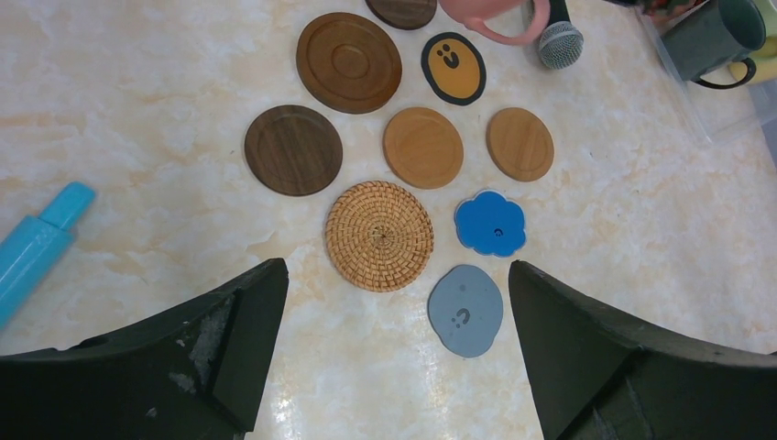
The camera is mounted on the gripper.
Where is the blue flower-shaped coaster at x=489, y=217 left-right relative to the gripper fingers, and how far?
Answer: 10.2 cm right
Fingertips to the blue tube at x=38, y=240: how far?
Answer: 27.8 cm
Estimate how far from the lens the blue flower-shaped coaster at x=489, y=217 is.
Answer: 42.9 cm
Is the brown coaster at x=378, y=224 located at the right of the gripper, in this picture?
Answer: No
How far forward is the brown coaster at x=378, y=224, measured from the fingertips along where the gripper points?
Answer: 16.3 cm
